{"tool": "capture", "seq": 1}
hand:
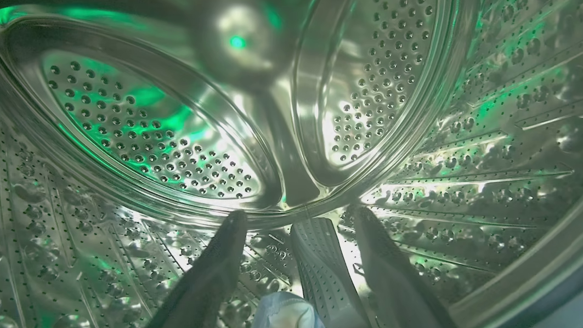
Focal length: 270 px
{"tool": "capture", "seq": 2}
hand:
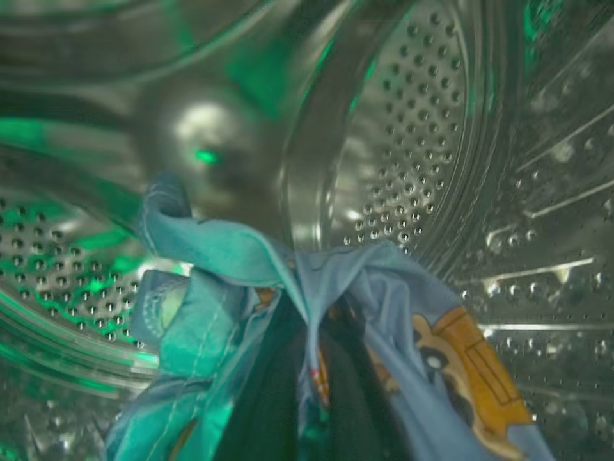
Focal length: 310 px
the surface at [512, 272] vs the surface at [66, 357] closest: The surface at [512, 272]
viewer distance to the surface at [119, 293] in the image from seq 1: 254 millimetres
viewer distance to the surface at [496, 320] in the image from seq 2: 246 millimetres
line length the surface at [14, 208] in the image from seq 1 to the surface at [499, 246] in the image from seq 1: 414 millimetres
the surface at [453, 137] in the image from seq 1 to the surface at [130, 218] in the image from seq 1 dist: 381 millimetres
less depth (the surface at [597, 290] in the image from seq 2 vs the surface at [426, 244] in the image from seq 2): The surface at [597, 290] in the image from seq 2
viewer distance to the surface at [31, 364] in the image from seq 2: 260 millimetres
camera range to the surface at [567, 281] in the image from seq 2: 201 millimetres
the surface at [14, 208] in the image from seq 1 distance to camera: 236 millimetres
